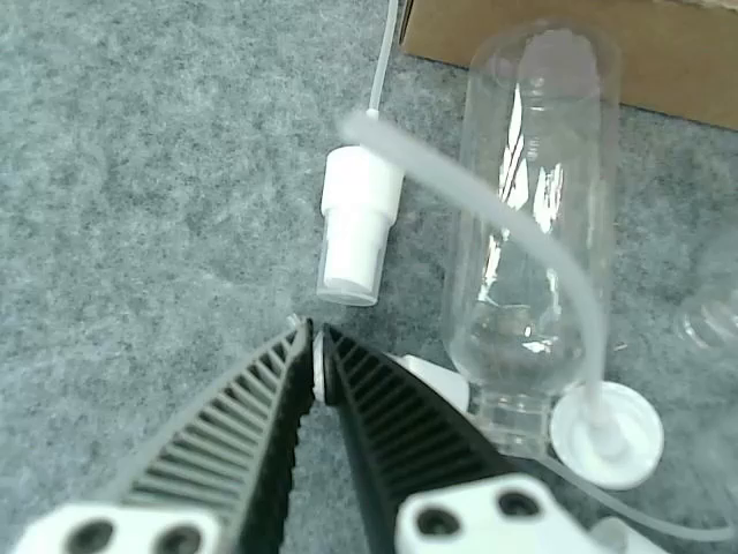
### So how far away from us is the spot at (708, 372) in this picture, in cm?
16.5

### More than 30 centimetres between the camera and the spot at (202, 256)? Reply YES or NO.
NO.

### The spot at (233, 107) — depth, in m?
0.179

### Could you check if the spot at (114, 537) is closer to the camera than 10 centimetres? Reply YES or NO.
YES.

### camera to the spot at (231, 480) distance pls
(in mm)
84

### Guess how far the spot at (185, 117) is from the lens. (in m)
0.176

